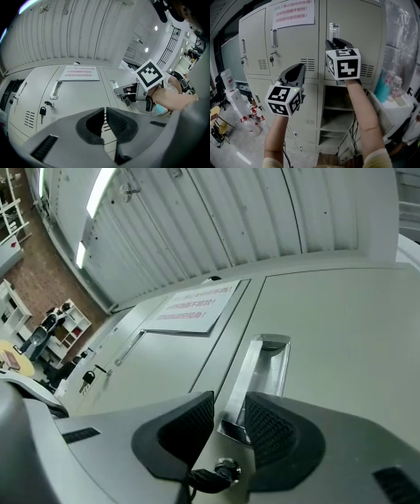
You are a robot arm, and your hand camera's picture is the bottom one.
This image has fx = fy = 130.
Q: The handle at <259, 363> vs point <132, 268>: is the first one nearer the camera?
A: yes
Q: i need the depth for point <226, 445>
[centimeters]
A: Point <226, 445> sits about 9.0 cm away.
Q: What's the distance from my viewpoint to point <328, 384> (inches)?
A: Depth: 3.1 in.
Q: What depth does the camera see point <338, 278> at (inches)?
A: 5.5 in, roughly.
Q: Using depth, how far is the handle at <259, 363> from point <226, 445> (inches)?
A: Around 3.1 in.
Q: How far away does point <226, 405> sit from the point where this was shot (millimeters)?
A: Point <226, 405> sits about 114 mm away.
